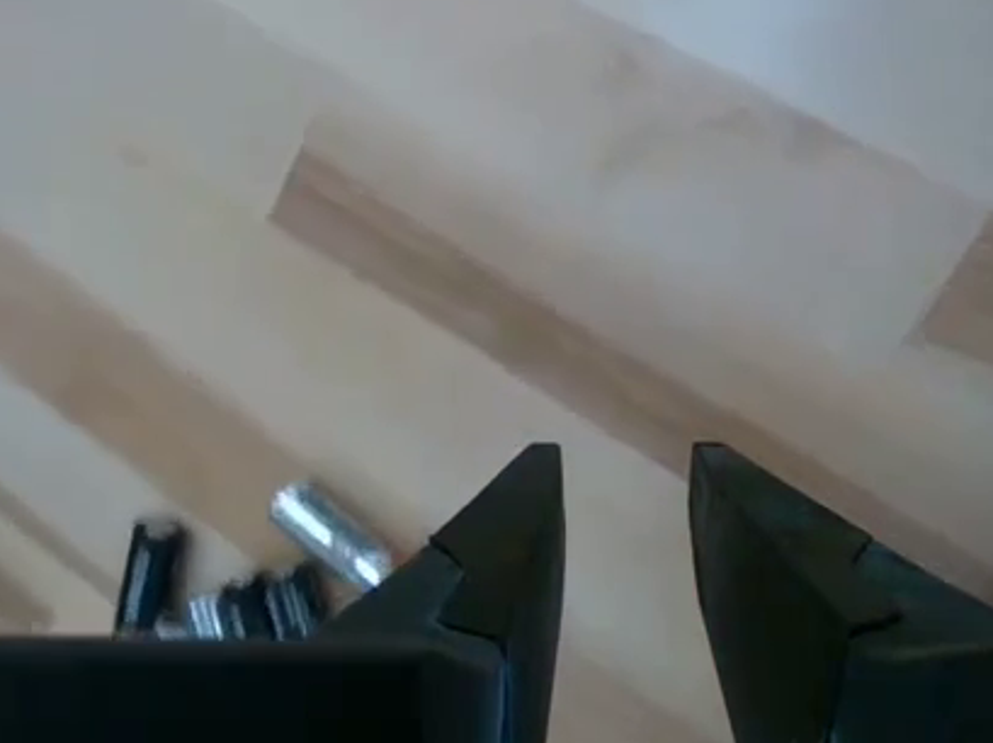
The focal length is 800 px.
To pan the camera from the silver battery located at (307, 513) toward the black-and-copper battery located at (156, 547), which way should it turn, left or right? left
Is the silver battery located at (307, 513)'s pixel column index in the image higher than the black-and-copper battery located at (156, 547)'s? yes
